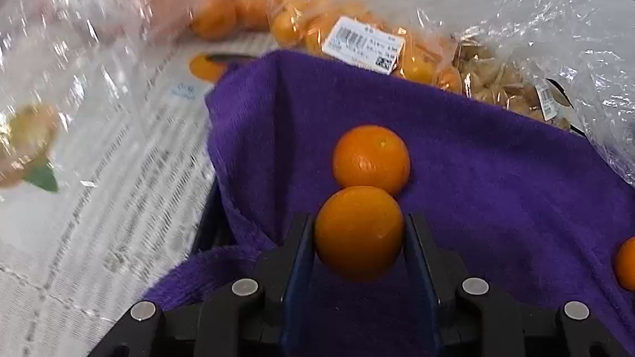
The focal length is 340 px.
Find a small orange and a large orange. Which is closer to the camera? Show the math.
Small orange: pixel (359, 226), depth ≈ 11.0 cm
Large orange: pixel (368, 156), depth ≈ 16.5 cm
Depths: 11.0 < 16.5
Closer: small orange
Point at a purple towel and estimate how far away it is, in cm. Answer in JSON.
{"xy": [510, 191], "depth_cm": 21.8}
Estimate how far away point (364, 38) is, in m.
0.27
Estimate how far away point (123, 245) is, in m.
0.12
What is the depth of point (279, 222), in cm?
14.8
